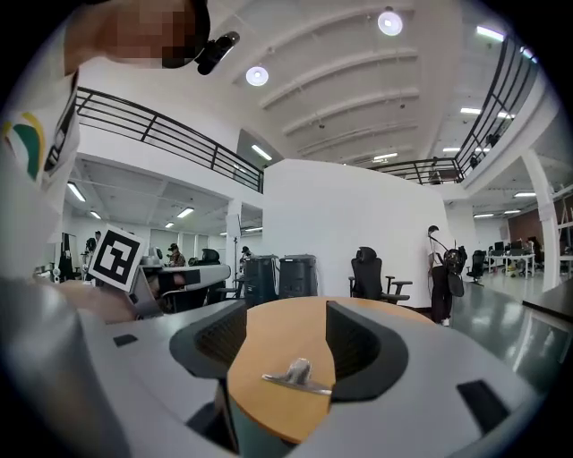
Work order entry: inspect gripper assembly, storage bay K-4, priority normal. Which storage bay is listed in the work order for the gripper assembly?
The work order lists storage bay K-4.
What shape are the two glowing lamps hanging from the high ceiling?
Round, like discs
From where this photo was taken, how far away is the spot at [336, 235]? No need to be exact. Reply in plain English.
Along the camera's viewing axis, the spot at [336, 235] is 8ft out.
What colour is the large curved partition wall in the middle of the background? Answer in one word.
White
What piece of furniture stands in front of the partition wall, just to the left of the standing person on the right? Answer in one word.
Chair
